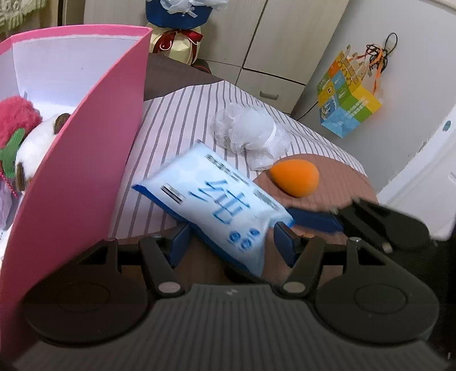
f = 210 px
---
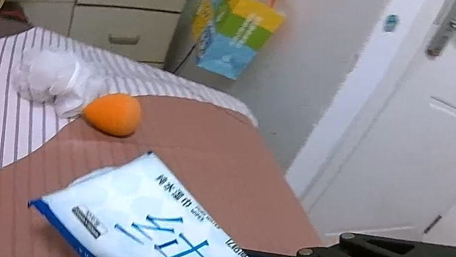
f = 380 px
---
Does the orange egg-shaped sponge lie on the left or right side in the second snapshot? Left
